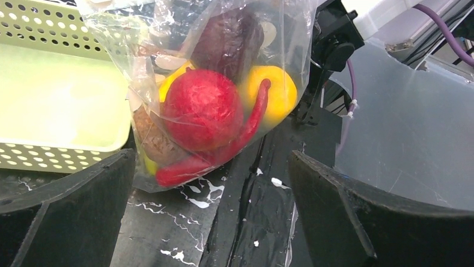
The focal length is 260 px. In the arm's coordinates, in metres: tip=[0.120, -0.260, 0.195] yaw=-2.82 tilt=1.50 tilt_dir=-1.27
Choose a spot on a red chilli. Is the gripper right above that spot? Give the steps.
Red chilli: pixel (217, 156)
Where the gripper would land: (171, 232)
Offset right in the image ≈ 0.025 m
Offset up in the image ≈ 0.044 m
Image right, in the arm's axes = (cos(yaw), sin(yaw)) = (cos(-2.82), sin(-2.82)) = (-0.949, -0.316)
Image up, in the arm's axes = (-sin(yaw), cos(yaw)) = (0.316, -0.949)
Move = offset right × image right + offset up × image up = 0.025 × (-0.949, -0.316) + 0.044 × (0.316, -0.949) = (-0.010, -0.050) m
New position = tip + move = (0.120, -0.260) + (-0.010, -0.050) = (0.110, -0.310) m
Distance to move = √((-0.010)² + (-0.050)²) = 0.051 m
Lined up (within 0.02 m)? 0.051 ≥ 0.02, so no
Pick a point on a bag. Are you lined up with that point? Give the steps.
Bag: pixel (205, 80)
Where the gripper would land: (171, 232)
Offset right in the image ≈ 0.000 m
Offset up in the image ≈ 0.081 m
Image right, in the arm's axes = (cos(yaw), sin(yaw)) = (cos(-2.82), sin(-2.82)) = (-0.949, -0.316)
Image up, in the arm's axes = (-sin(yaw), cos(yaw)) = (0.316, -0.949)
Move = offset right × image right + offset up × image up = 0.000 × (-0.949, -0.316) + 0.081 × (0.316, -0.949) = (0.026, -0.077) m
New position = tip + move = (0.120, -0.260) + (0.026, -0.077) = (0.146, -0.337) m
Distance to move = √(0.026² + (-0.077)²) = 0.081 m
Lined up (within 0.02 m)? 0.081 ≥ 0.02, so no
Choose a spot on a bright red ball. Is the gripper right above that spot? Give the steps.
Bright red ball: pixel (203, 109)
Where the gripper would land: (171, 232)
Offset right in the image ≈ 0.002 m
Offset up in the image ≈ 0.062 m
Image right, in the arm's axes = (cos(yaw), sin(yaw)) = (cos(-2.82), sin(-2.82)) = (-0.949, -0.316)
Image up, in the arm's axes = (-sin(yaw), cos(yaw)) = (0.316, -0.949)
Move = offset right × image right + offset up × image up = 0.002 × (-0.949, -0.316) + 0.062 × (0.316, -0.949) = (0.018, -0.059) m
New position = tip + move = (0.120, -0.260) + (0.018, -0.059) = (0.138, -0.319) m
Distance to move = √(0.018² + (-0.059)²) = 0.062 m
Lined up (within 0.02 m)? 0.062 ≥ 0.02, so no
